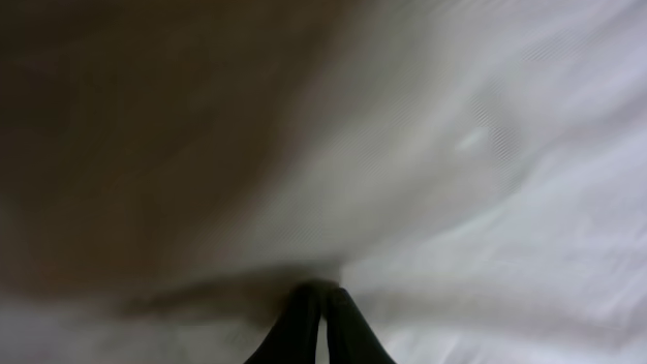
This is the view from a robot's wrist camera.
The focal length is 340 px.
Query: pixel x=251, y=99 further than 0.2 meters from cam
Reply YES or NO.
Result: NO
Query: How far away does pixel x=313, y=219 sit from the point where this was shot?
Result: The camera is 0.093 meters from pixel x=313, y=219.
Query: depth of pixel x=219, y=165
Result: Looks like 0.086 meters.
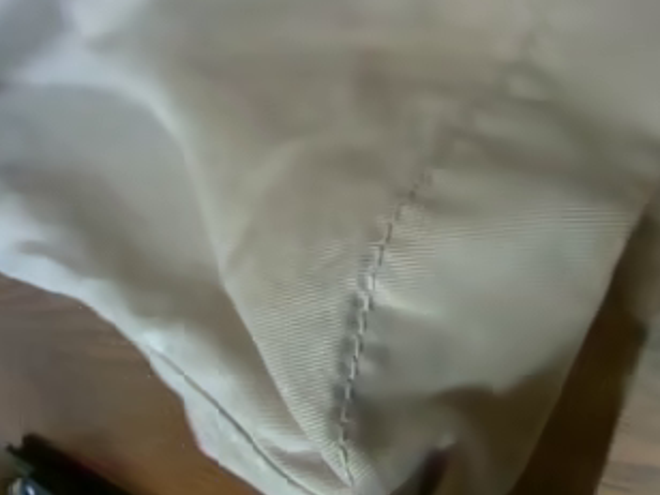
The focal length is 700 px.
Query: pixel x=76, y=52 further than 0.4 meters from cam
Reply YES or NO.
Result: NO
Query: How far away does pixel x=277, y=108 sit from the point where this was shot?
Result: The camera is 0.177 meters from pixel x=277, y=108.
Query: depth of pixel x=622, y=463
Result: Looks like 0.183 meters.
